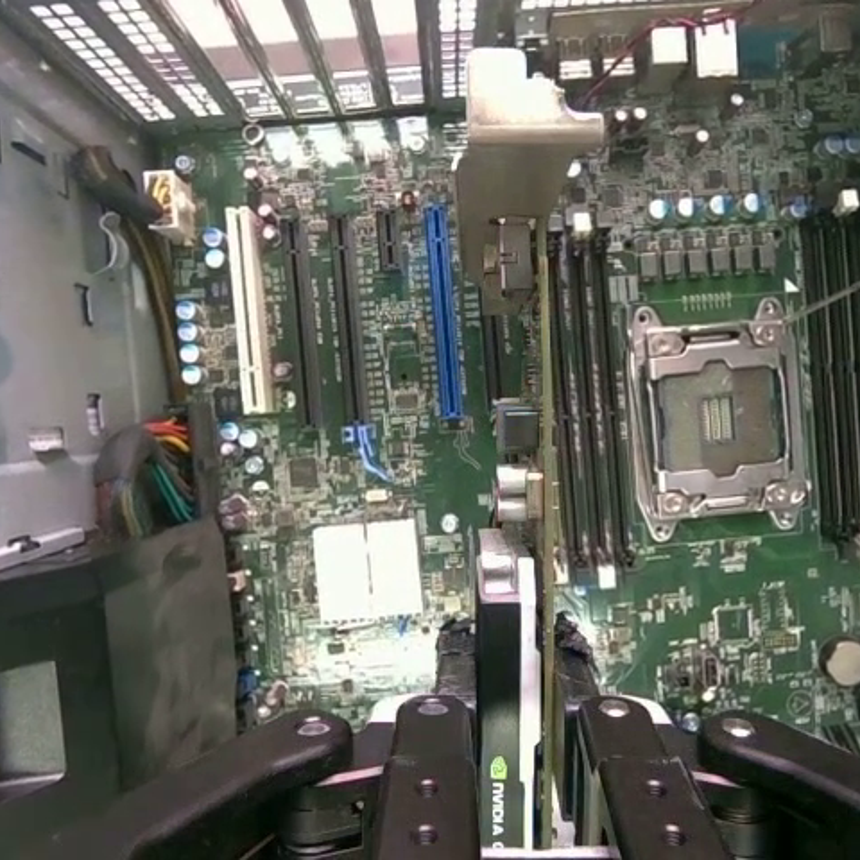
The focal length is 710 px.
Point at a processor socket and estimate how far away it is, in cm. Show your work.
Location: (715, 389)
Edges: (707, 324), (724, 515)
Size in the image = sqrt((724 - 707)^2 + (515 - 324)^2) = 192 px
Physical size ≈ 8.4 cm
Distance = focal length * physical size / size in the image = 710 * 8.4 / 192 = 31.1 cm
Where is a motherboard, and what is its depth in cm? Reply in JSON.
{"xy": [735, 438], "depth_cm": 30.9}
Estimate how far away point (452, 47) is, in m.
0.252
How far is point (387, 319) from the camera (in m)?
0.306
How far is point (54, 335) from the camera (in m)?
0.225
